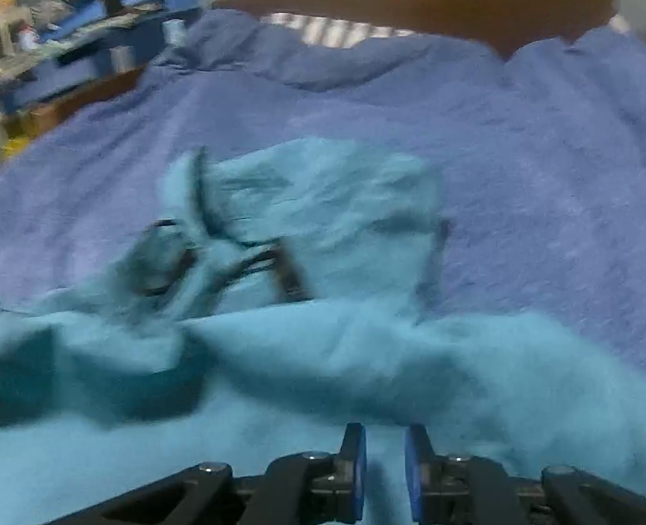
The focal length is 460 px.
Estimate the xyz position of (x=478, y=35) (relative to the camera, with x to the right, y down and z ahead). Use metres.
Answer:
(0.477, -0.763, 1.340)

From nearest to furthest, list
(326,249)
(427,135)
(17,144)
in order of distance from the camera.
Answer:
(326,249) → (427,135) → (17,144)

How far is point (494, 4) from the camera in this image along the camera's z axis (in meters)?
1.27

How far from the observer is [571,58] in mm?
868

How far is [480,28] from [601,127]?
89.9cm

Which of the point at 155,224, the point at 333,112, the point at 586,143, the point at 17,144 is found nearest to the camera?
the point at 155,224

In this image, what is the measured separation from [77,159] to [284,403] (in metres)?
0.95

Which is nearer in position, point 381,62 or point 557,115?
point 557,115

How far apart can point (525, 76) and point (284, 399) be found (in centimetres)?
96.0

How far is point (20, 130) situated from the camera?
7.665ft

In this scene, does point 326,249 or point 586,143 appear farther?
point 586,143

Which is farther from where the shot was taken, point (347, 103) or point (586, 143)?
point (347, 103)

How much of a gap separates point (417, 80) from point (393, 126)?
39.3 cm

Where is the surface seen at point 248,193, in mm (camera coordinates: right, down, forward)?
(-77, -72, 476)

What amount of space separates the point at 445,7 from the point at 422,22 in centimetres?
9.5

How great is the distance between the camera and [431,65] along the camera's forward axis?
1.14m

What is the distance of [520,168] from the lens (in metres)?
0.51

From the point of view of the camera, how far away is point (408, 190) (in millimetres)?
366

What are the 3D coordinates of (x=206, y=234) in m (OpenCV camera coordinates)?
(-0.106, -0.027, 0.416)

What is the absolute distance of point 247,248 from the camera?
1.318ft

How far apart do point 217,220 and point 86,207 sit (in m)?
0.44

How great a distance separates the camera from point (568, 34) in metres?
1.22

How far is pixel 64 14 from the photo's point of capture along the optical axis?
1.72 metres
